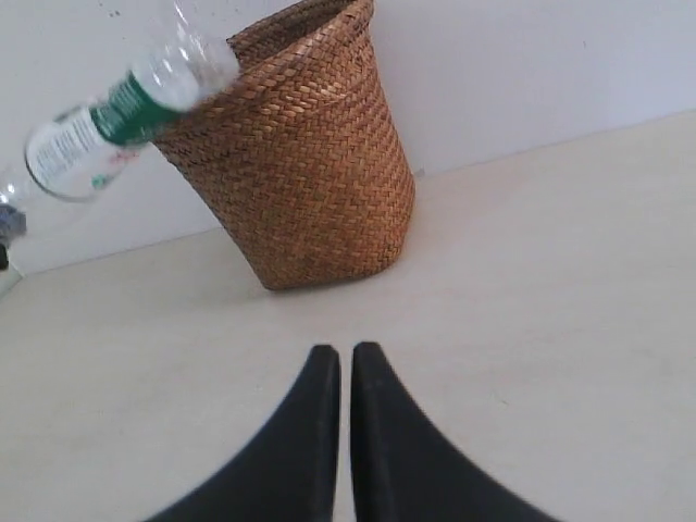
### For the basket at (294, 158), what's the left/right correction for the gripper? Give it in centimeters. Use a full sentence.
The off-center distance of the basket at (294, 158) from the gripper centerline is 4.0 centimeters left.

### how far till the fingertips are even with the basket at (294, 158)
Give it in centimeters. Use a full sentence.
The forward offset of the basket at (294, 158) from the gripper's fingertips along the gripper's axis is 35.0 centimeters.

